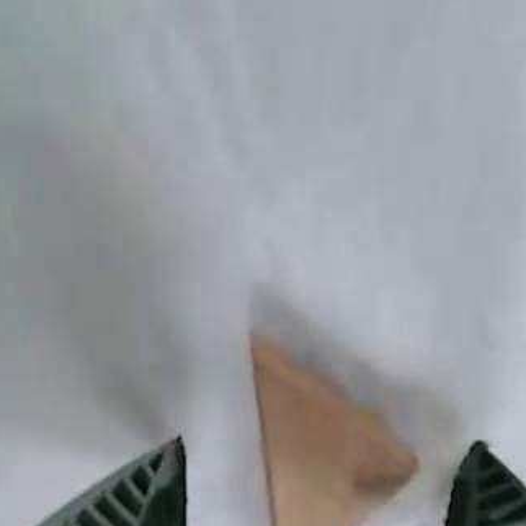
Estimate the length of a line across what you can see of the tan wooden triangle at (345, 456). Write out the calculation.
True size ≈ 2.6 cm
Endpoints: (265, 466), (410, 449)
Size in pixels = √((410 − 265)² + (466 − 449)²) = 146 px
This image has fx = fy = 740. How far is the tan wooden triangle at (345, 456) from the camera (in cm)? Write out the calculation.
Depth = focal length × true size ÷ size in pixels = 740 × 2.6 ÷ 146 = 13.2 cm
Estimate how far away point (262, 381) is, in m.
0.125
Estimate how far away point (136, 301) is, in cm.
12.2
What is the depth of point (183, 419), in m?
0.130
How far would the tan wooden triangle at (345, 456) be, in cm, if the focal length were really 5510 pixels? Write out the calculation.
Depth = focal length × true size ÷ size in pixels = 5510 × 2.6 ÷ 146 = 98.1 cm
